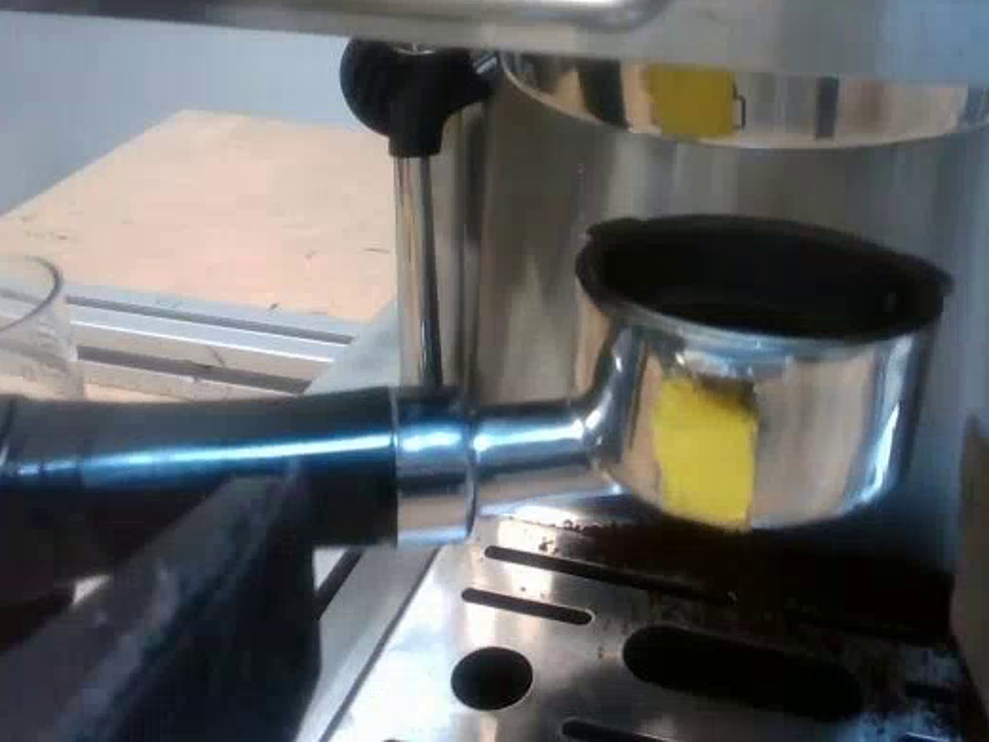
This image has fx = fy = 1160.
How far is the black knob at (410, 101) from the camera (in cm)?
25.9
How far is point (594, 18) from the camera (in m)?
0.137
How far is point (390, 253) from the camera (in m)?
0.585
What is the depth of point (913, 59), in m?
0.128
